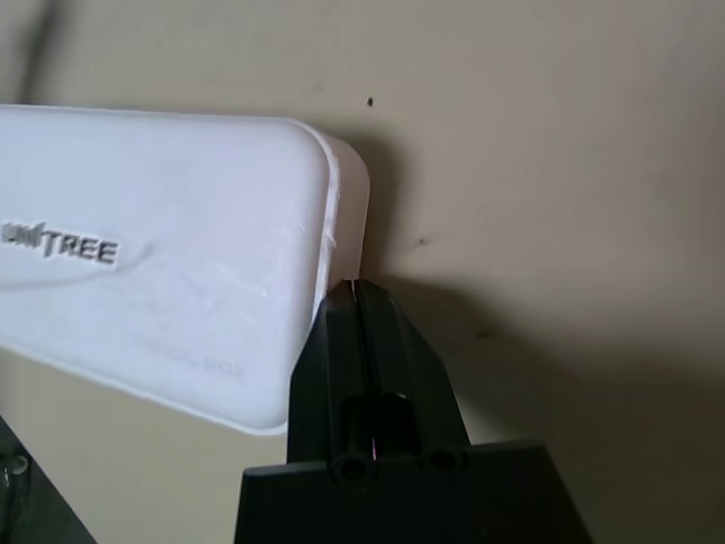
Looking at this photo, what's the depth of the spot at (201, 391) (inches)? roughly 5.3 in
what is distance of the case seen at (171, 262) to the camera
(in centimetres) roughly 13.6 cm
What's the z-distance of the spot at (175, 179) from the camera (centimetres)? roughly 13.6 cm
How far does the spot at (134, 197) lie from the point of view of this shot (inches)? roughly 5.7 in
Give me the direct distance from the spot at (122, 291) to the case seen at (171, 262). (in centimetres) roughly 3.0 cm
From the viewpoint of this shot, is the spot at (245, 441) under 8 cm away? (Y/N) N
